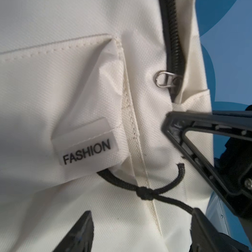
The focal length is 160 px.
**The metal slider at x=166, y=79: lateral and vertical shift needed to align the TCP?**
Roughly 1.5 cm right and 5.9 cm up.

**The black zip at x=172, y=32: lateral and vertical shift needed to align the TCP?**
Roughly 1.8 cm right and 8.4 cm up.

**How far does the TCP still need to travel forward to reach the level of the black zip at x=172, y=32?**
Around 4.6 cm forward.

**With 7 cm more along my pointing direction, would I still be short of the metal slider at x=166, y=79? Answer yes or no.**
no

